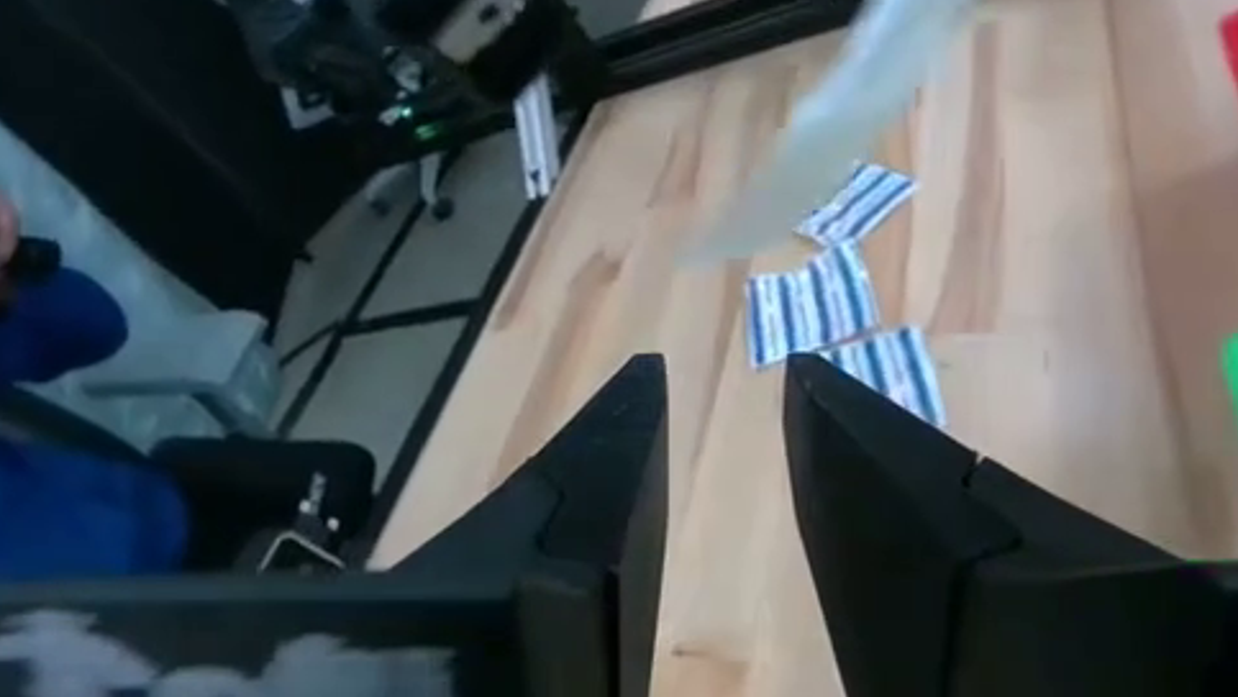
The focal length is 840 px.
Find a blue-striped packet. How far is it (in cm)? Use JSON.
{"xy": [813, 308], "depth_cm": 40.5}
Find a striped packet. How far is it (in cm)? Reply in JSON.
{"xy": [877, 188], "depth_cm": 44.3}
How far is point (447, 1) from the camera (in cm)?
20.1
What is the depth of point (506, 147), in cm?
285.2
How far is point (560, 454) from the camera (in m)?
0.076
